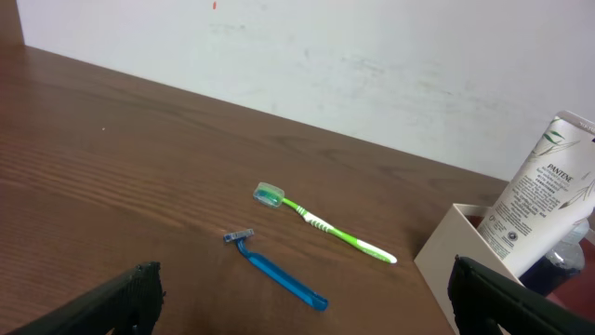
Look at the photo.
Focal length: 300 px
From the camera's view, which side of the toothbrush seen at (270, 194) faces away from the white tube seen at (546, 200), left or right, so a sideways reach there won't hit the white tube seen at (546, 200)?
left
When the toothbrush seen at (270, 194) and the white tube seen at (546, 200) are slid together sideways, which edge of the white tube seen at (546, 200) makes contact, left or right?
left
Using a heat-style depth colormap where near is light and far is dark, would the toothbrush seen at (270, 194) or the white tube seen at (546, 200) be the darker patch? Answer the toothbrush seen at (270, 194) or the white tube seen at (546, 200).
the toothbrush
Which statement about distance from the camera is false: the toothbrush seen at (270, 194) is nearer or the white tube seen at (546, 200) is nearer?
the toothbrush is nearer
